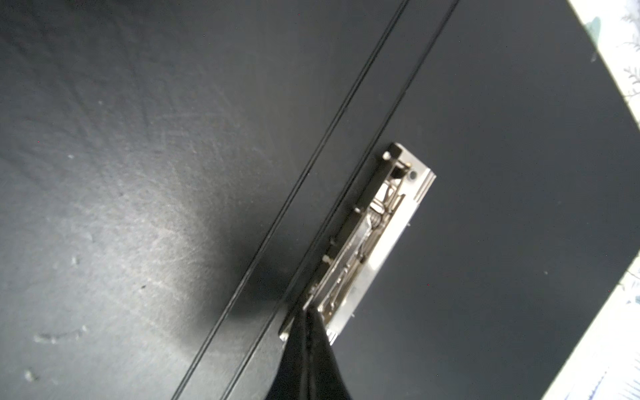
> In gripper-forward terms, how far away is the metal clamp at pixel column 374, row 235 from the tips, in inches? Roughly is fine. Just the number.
1
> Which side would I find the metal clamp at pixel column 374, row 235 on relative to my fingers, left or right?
right
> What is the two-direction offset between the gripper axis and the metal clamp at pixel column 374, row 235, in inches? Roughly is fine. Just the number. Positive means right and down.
[1, -1]
